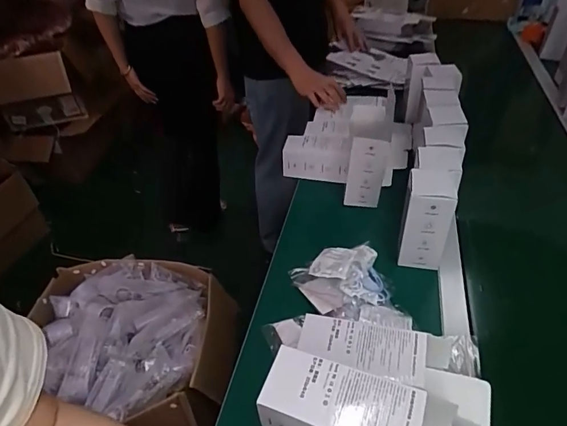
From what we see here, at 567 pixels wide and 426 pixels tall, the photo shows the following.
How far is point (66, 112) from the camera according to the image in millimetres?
2034

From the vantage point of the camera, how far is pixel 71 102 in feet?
6.568

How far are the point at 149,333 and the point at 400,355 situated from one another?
762 mm

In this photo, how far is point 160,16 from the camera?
4.458ft

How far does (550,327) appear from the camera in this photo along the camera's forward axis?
94.7 centimetres

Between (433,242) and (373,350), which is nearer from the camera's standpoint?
(373,350)

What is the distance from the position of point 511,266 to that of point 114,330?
3.262 ft

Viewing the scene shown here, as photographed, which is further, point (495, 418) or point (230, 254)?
point (230, 254)

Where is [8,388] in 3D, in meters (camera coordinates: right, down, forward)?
(-0.175, 0.112, 0.264)

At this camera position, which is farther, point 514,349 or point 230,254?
point 230,254

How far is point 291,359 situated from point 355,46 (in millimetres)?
1149

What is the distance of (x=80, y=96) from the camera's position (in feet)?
6.528

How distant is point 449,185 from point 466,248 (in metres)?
0.333

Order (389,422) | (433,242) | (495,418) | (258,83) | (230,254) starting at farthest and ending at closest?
(230,254)
(258,83)
(495,418)
(433,242)
(389,422)

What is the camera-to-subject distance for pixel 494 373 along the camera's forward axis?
96.1 centimetres

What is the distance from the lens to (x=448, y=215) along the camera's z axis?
2.145ft

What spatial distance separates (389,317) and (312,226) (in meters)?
0.298

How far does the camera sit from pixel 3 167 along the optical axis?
1684 mm

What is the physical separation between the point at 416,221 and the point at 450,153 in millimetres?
152

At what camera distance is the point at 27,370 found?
0.943 feet

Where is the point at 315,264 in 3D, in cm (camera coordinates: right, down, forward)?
(5.7, 9.2, 74.0)

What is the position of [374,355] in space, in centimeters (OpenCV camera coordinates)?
(11.5, 18.0, 52.5)

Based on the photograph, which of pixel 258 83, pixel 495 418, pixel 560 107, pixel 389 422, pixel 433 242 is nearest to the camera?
pixel 389 422
